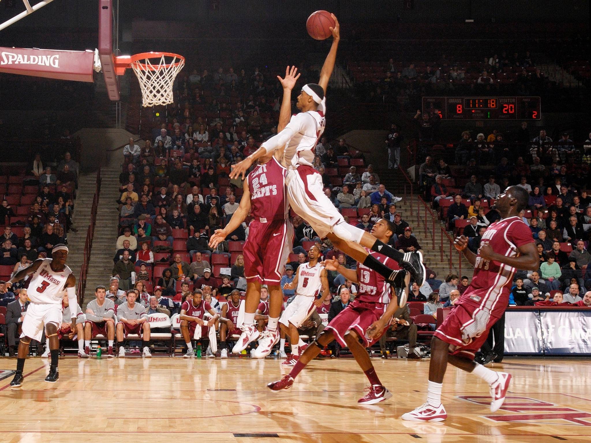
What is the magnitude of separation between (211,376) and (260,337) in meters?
1.58

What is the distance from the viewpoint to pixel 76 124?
2231 centimetres

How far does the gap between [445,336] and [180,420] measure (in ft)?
7.64

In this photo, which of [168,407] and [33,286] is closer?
[168,407]

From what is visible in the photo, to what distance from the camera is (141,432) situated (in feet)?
15.4

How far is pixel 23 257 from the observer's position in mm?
13984

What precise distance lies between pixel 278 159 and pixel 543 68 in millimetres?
21960

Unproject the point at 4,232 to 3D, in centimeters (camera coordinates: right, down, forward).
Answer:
(-693, 26, 1532)

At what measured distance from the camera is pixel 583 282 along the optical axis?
14789mm

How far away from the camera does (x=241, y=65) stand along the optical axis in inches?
984

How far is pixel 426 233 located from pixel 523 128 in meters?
6.30

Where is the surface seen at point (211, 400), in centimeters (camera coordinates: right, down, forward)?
(-83, 176, 629)

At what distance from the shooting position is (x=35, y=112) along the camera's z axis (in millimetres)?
22703

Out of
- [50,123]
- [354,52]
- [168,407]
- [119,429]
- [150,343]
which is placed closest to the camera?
[119,429]

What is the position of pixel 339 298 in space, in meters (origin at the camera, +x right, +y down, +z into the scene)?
(0.90, 1.57, 13.13)

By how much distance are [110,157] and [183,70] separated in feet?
16.1

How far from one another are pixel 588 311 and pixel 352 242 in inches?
336

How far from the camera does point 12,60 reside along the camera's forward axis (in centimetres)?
787

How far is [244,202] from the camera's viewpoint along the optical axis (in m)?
6.92

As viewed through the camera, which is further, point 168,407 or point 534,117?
point 534,117

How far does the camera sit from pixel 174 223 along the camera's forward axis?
16234mm

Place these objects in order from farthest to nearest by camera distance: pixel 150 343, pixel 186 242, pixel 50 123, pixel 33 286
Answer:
pixel 50 123 > pixel 186 242 > pixel 150 343 > pixel 33 286

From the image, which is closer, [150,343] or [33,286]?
[33,286]
